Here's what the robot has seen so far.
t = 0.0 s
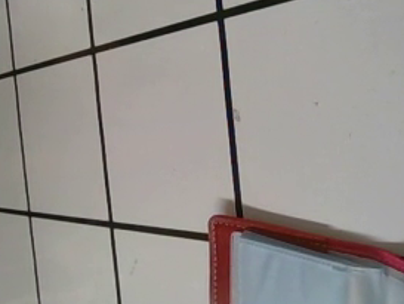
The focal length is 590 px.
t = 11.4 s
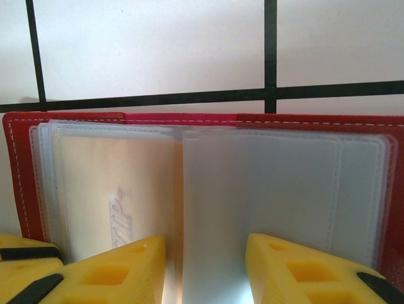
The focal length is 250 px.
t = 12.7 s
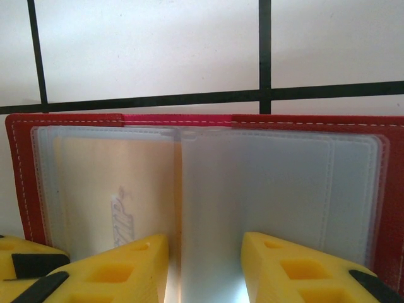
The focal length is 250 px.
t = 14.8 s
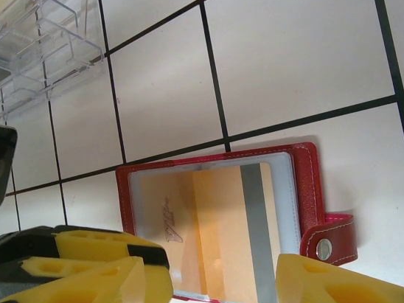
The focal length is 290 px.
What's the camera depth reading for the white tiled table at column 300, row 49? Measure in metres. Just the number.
0.170
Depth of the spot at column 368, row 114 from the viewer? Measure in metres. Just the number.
0.151
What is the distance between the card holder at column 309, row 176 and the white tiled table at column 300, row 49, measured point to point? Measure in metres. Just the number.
0.073
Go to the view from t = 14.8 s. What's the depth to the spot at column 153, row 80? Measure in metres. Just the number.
0.231
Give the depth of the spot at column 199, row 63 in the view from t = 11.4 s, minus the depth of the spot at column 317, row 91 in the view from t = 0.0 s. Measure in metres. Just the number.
-0.136
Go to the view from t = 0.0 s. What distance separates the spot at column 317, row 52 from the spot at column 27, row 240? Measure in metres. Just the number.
0.271
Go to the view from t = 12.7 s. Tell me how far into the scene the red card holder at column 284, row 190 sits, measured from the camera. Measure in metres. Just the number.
0.080
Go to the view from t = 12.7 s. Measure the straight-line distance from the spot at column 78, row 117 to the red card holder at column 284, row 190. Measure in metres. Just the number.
0.085
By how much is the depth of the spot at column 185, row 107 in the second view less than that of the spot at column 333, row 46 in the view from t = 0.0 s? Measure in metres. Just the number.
0.125
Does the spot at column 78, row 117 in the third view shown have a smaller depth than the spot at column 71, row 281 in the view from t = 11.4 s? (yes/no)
no
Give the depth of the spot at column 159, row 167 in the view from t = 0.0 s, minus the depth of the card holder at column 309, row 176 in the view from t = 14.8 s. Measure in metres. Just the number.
0.137
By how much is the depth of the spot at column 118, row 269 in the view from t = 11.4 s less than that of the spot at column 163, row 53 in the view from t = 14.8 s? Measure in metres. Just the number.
0.155
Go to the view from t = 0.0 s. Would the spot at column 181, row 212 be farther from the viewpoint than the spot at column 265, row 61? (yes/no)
yes
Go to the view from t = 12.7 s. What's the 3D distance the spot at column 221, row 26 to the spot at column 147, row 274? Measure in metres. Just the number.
0.082
